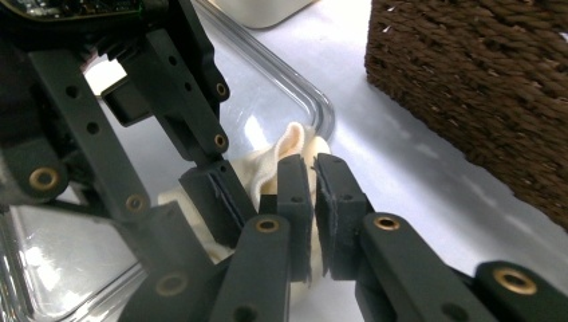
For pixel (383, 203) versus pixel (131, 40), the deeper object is pixel (383, 203).
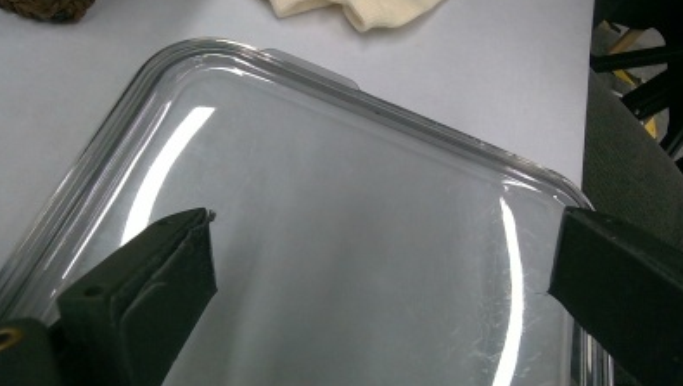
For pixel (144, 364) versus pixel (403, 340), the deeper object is pixel (403, 340).
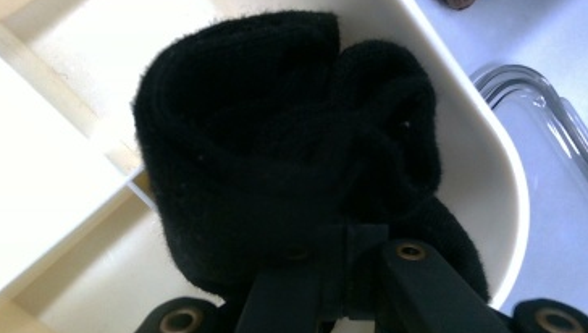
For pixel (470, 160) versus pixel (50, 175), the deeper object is pixel (50, 175).
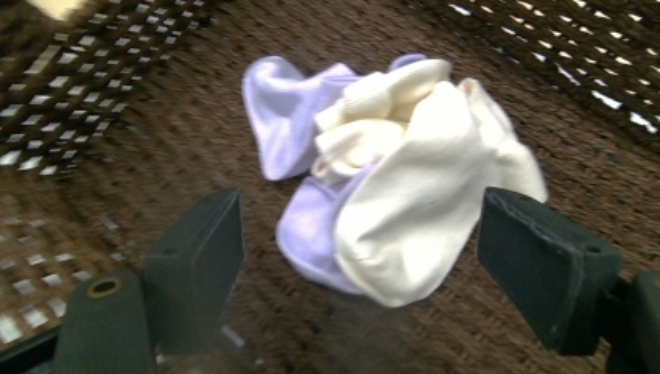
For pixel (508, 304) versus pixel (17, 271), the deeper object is pixel (508, 304).
